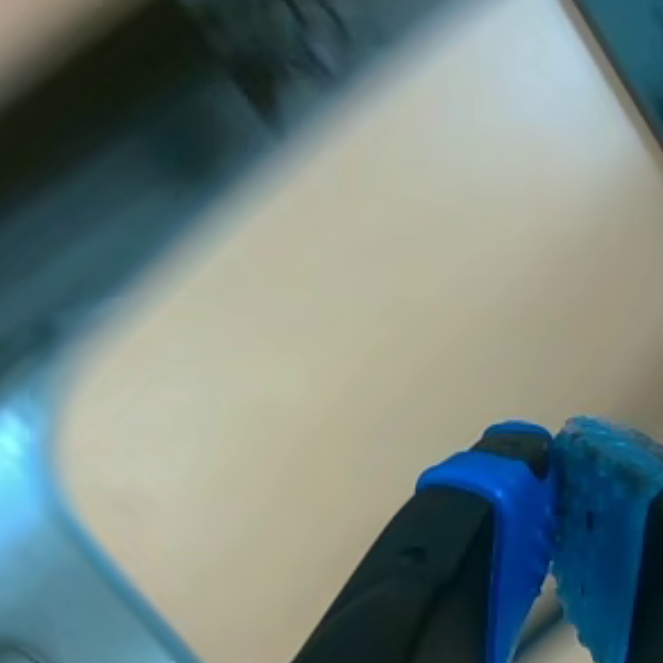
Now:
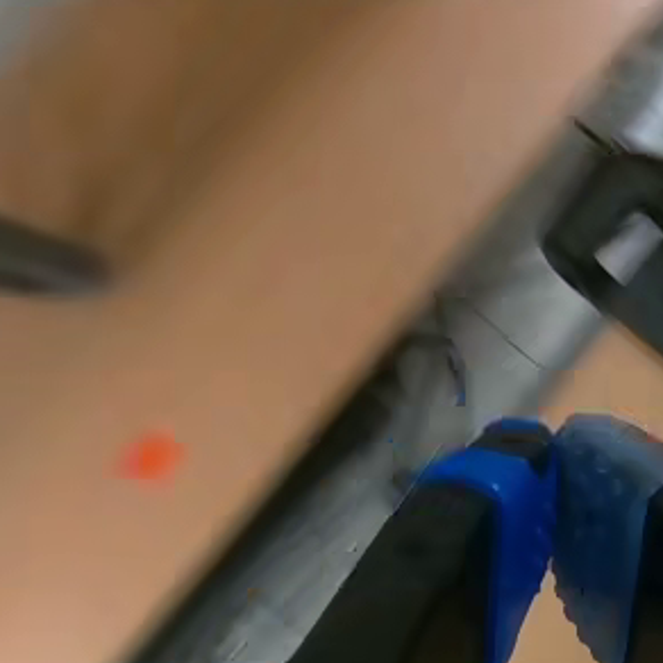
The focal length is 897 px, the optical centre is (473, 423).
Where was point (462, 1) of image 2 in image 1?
out of view
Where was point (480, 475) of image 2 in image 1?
on the gripper
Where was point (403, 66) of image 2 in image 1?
out of view
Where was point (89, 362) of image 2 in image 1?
out of view
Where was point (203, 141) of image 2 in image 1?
out of view
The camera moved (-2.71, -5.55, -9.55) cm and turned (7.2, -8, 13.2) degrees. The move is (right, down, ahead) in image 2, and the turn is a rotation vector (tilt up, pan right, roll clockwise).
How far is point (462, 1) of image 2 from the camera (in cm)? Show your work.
In image 1: out of view, so can't triangulate
Depth ≈ 41.1 cm
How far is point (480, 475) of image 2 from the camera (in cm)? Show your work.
In image 1: it moves with the camera, so can't triangulate
Depth ≈ 10.8 cm
